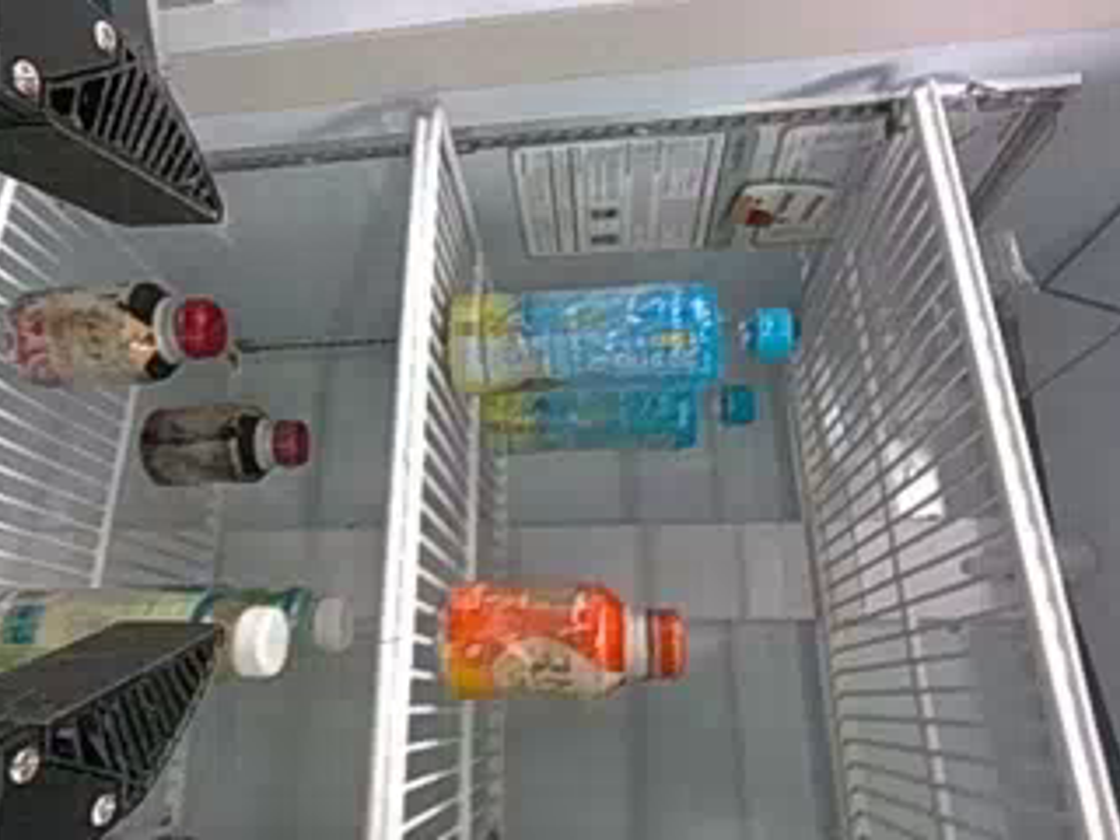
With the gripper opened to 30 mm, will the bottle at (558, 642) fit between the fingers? No.
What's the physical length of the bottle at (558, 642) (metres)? 0.128 m.
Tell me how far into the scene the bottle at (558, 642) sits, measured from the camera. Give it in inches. 15.7 in.
